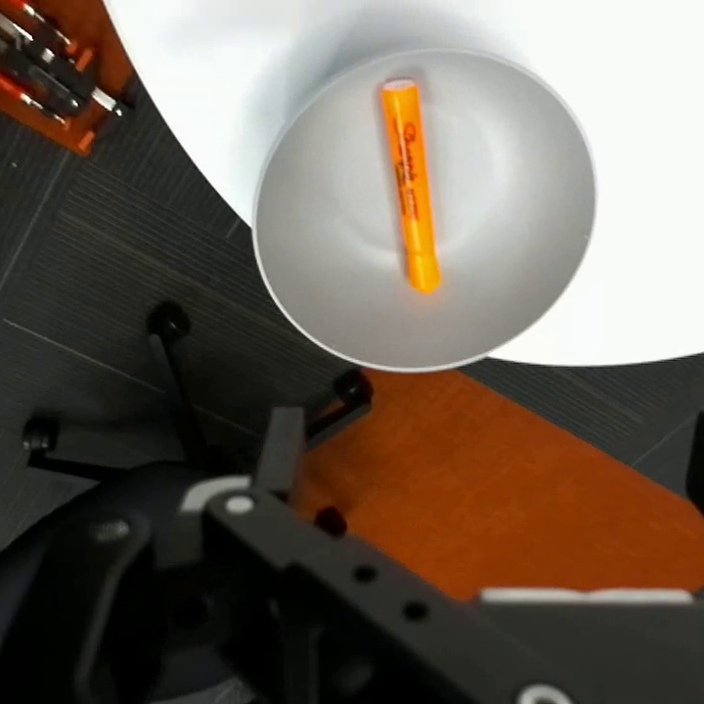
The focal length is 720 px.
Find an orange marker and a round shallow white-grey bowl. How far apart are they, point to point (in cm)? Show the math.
Orange marker: at (400, 96), depth ~ 35.9 cm
Round shallow white-grey bowl: at (505, 140), depth ~ 39.0 cm
Gap in the image plane ~ 6.0 cm
Depth gap = 39.0 - 35.9 = 3.1 cm
Distance = sqrt(gap in the image plane**2 + depth gap**2) = sqrt(6.0**2 + 3.1**2) = 6.8 cm
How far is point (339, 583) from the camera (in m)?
0.09
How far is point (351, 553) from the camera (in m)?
0.10
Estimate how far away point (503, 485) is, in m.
1.68
